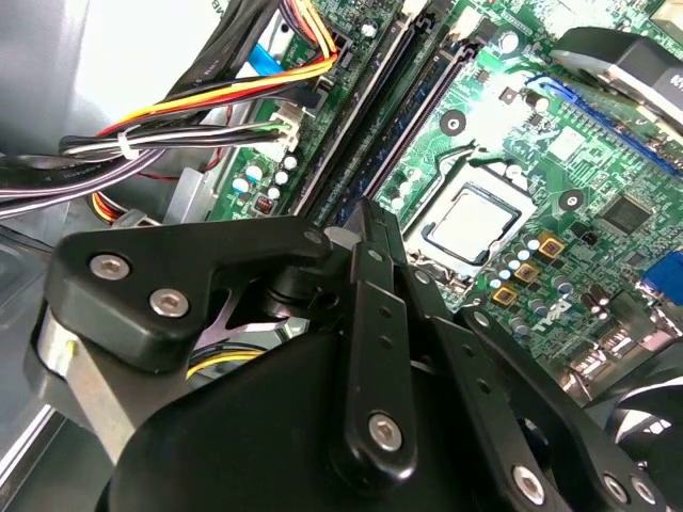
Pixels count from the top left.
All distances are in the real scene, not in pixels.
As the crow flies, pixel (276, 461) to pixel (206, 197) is one hundred eighty-eight millimetres.
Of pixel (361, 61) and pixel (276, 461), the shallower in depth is pixel (276, 461).
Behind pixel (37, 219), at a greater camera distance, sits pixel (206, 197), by fifty millimetres.
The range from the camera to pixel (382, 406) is sixty-eight millimetres.
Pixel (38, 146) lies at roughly two hundred twenty-four millimetres from the camera.
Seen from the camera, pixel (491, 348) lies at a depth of one hundred thirteen millimetres.
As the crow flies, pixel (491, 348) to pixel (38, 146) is two hundred forty-four millimetres.
